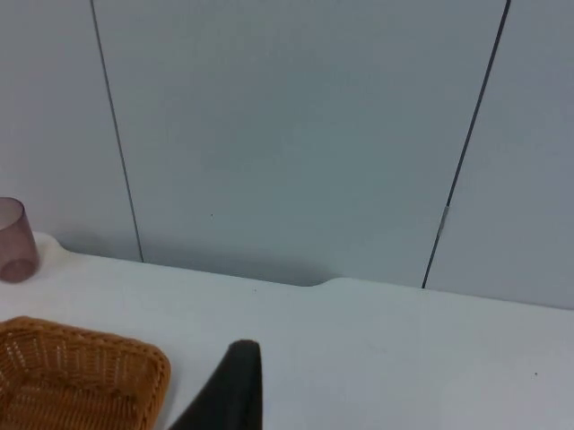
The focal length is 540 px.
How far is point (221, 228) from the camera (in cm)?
73.8
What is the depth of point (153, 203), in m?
0.727
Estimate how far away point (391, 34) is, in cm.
52.2
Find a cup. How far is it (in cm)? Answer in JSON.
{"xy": [17, 241], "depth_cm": 68.4}
